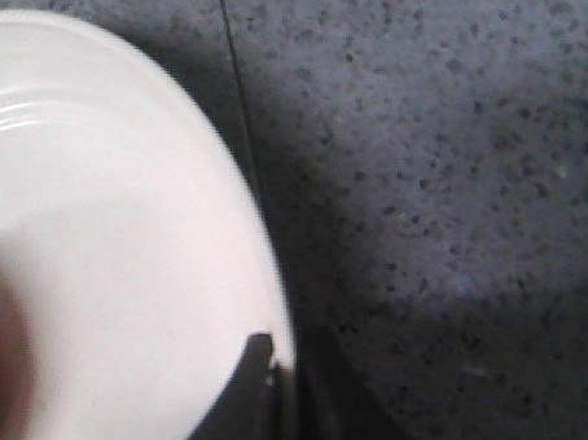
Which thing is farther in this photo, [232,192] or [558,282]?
[232,192]

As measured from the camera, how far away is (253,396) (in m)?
0.089

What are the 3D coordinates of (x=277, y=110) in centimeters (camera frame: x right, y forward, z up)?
(-0.4, 15.7, 2.7)

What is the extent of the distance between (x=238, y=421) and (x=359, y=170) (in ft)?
0.251

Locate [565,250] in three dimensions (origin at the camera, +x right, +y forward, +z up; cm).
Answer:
(5.3, 12.7, -0.6)

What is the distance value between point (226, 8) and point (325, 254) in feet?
0.239

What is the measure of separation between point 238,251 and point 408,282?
0.126ft

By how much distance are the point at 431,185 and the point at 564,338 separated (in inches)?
1.58

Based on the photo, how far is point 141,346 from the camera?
6.13 inches

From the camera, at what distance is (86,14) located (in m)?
0.188

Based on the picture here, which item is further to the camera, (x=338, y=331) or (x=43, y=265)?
(x=43, y=265)

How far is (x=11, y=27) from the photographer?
16.6 cm

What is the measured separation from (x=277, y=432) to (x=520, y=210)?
74mm

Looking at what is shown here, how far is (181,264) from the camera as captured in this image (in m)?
0.155

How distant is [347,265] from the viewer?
0.143 metres

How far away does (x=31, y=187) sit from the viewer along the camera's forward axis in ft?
0.579

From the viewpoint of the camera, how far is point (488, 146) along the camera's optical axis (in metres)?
0.137

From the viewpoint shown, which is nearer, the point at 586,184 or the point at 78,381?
the point at 586,184

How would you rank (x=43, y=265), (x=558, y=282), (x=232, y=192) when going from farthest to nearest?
1. (x=43, y=265)
2. (x=232, y=192)
3. (x=558, y=282)

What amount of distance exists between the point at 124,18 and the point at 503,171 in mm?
114

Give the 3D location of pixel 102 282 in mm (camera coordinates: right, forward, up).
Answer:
(-49, 163, -16)

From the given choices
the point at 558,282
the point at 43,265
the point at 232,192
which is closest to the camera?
the point at 558,282

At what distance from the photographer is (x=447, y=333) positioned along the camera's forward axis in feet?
0.435
